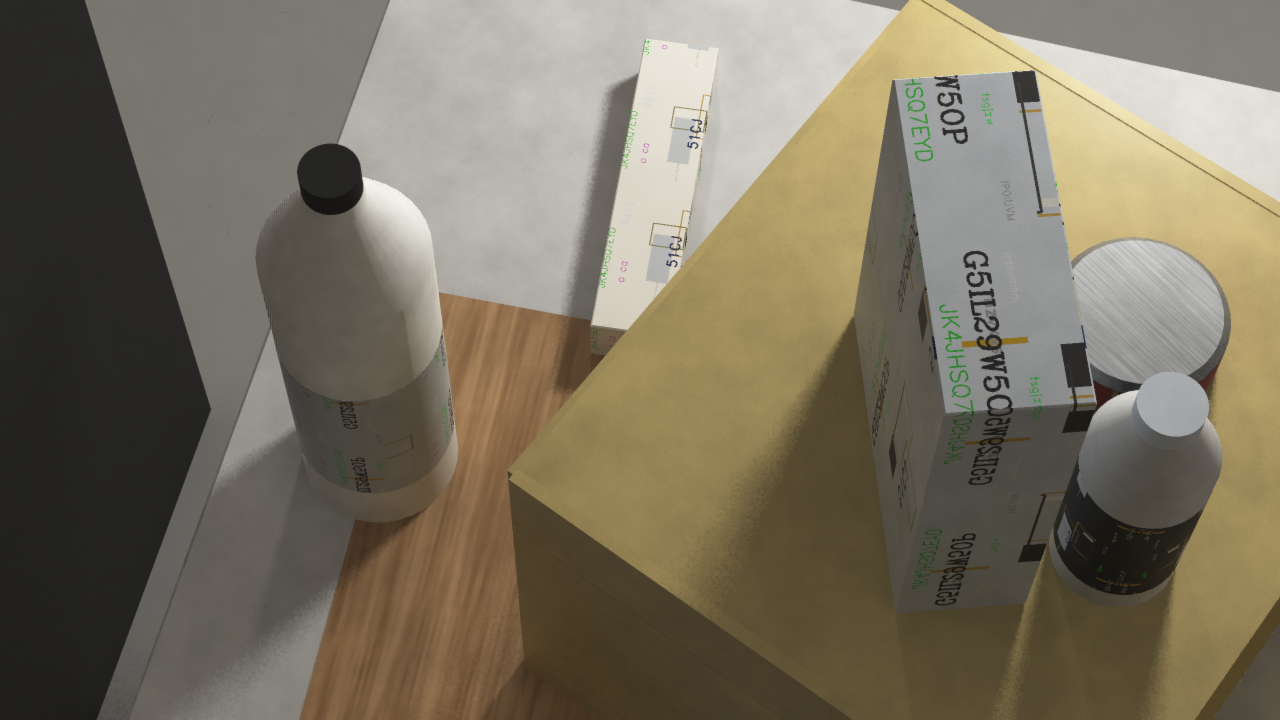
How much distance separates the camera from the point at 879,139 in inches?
52.77

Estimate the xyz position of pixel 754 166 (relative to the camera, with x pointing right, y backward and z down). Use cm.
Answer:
(7.0, -162.3, -11.8)

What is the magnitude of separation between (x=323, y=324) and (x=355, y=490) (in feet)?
0.635

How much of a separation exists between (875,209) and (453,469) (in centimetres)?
41.6

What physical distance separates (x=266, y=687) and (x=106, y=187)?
0.722 metres

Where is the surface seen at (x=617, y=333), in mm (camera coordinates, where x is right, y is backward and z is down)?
(-13, -1535, -15)

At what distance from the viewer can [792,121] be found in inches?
64.49

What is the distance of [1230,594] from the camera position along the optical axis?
1.229 metres

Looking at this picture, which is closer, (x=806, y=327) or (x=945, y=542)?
(x=945, y=542)

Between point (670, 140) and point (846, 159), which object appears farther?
point (670, 140)

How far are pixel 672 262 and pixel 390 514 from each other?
0.721 ft

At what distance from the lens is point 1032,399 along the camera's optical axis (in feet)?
3.418

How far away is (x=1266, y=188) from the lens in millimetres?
1618

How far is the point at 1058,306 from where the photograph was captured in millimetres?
1061

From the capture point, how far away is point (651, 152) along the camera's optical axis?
1585 millimetres

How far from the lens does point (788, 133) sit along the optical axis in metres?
1.634

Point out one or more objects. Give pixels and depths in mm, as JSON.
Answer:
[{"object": "box", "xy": [654, 184], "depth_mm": 1575}, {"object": "can", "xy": [1148, 314], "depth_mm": 1256}]
